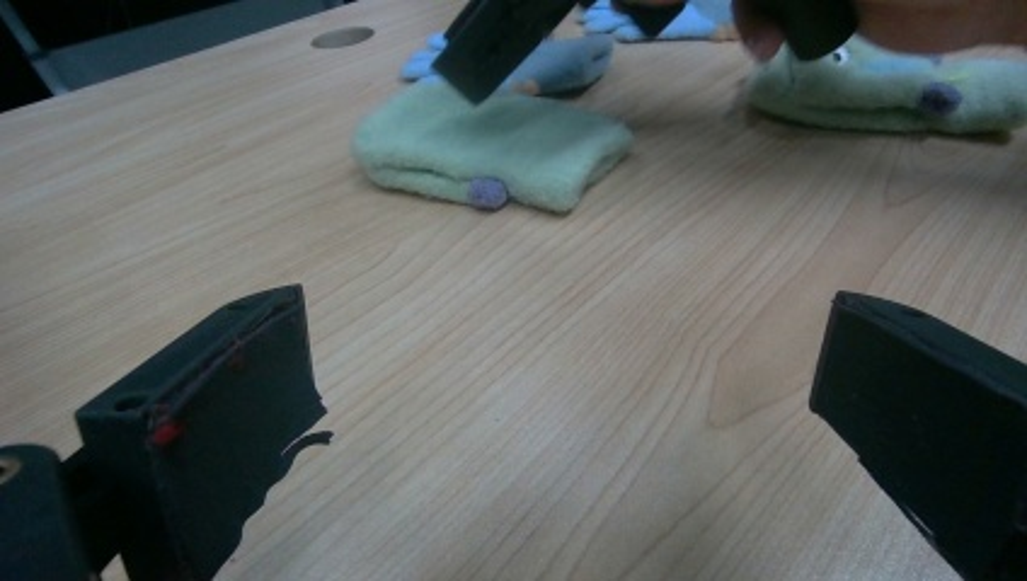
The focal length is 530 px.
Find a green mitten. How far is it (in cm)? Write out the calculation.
Pixel: (521, 148)
Opposite edges: (361, 123), (603, 171)
Size in the image = √((603 - 361)² + (171 - 123)²) = 247 px
Real size ≈ 10.9 cm
Distance from the camera = focal length · real size / size in the image = 530 · 10.9 / 247 = 23.4 cm
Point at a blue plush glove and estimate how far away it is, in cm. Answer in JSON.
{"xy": [565, 66], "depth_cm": 28.5}
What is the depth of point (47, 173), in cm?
28.3
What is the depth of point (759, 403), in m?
0.143
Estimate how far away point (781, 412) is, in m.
0.140
